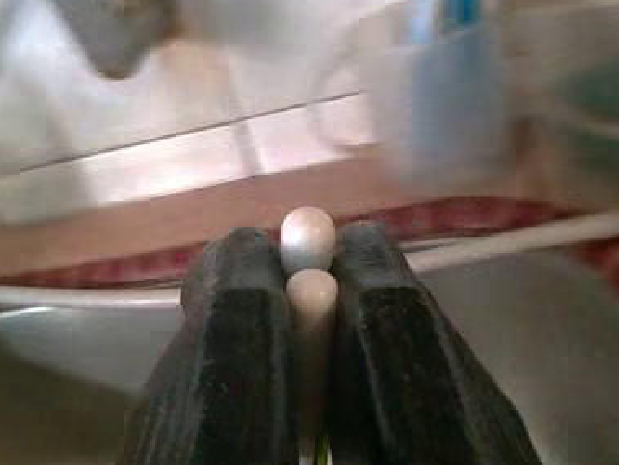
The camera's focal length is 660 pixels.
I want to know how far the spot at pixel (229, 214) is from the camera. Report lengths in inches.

14.7

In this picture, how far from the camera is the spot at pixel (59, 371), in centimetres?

38.8

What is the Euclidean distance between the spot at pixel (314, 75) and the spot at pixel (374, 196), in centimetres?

7.7

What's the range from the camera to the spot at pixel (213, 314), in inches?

2.8

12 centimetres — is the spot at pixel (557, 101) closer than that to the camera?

No

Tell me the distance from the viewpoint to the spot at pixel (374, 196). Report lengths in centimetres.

34.5

